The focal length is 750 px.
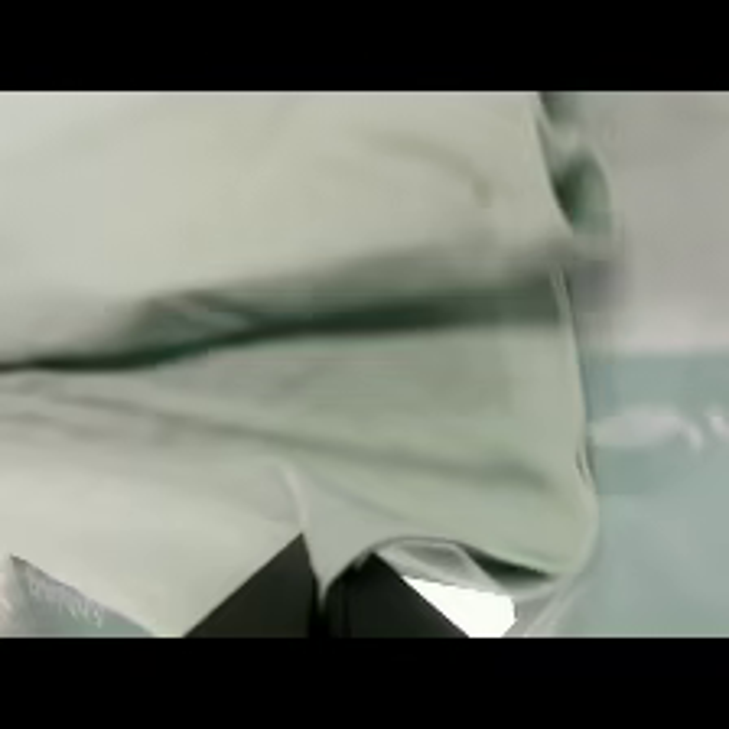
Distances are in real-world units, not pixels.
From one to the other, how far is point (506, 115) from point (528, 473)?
0.102m

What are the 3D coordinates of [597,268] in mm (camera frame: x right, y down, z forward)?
(71, -35, 190)

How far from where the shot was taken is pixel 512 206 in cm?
19.8

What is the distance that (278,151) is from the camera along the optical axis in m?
0.232

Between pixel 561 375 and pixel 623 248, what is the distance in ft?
0.132

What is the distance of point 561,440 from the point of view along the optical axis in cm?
21.6

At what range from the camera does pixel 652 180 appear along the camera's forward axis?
0.173 m

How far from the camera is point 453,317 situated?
0.222 meters

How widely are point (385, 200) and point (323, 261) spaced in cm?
2.8

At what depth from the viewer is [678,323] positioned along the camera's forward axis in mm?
181

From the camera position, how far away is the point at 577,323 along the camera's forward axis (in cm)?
20.0

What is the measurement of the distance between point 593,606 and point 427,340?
97 mm

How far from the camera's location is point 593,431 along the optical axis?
0.209 m

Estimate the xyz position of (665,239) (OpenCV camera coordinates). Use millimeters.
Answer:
(82, -39, 176)

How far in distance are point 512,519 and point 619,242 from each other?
3.65 inches

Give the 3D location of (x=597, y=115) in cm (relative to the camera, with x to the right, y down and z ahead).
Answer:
(6.6, -6.8, 17.5)

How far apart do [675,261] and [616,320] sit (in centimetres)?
2.1

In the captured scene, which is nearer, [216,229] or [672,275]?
[672,275]

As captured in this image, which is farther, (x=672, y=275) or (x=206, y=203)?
(x=206, y=203)

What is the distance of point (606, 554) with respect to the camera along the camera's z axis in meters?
0.221
